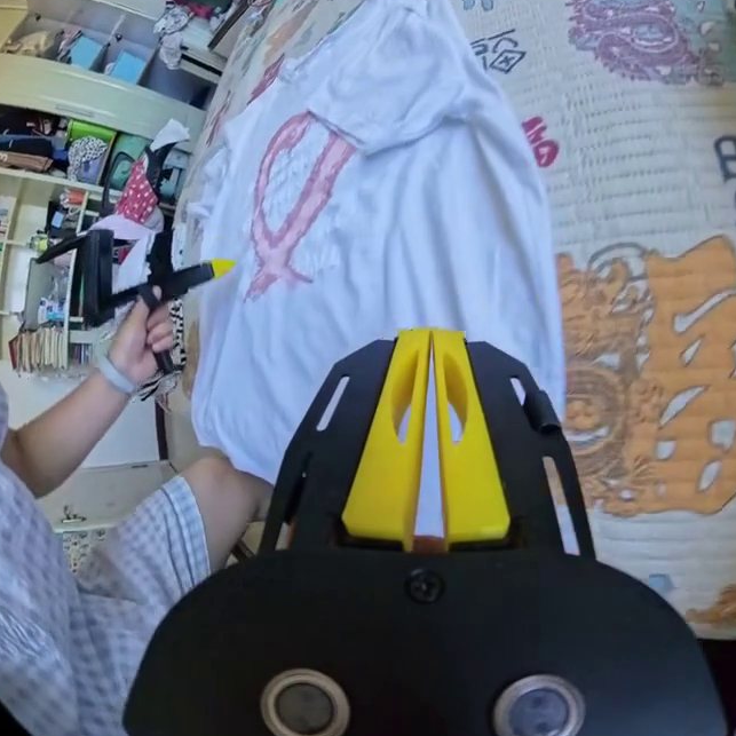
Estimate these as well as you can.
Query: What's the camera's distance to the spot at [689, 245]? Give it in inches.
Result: Somewhere near 4.1 inches.
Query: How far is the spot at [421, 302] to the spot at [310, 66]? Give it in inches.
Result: They're about 16.9 inches apart.
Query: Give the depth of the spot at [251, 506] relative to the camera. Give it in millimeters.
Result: I'd say 549 millimeters.
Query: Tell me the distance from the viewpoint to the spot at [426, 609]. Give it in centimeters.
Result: 4.4 centimeters, roughly.
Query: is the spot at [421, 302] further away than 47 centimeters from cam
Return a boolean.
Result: false
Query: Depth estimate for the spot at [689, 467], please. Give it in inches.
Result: 4.3 inches, roughly.
